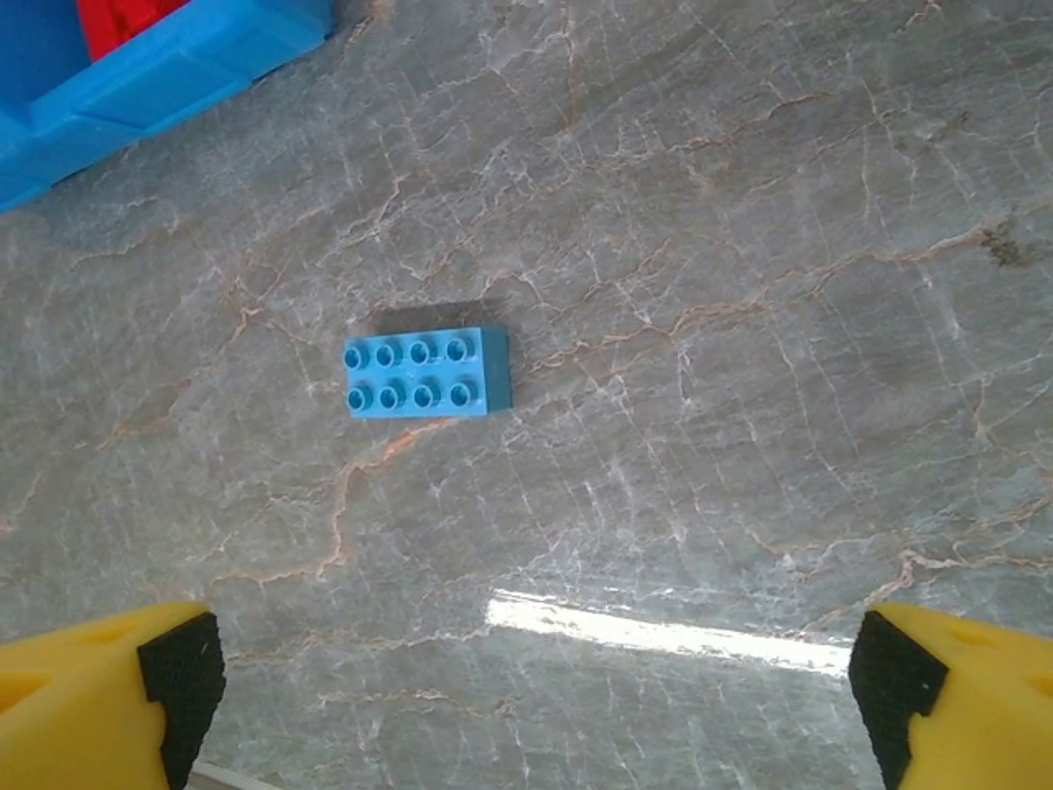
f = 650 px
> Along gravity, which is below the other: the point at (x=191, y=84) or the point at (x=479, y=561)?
point at (x=479, y=561)
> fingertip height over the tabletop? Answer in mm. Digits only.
135
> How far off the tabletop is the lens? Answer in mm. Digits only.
215
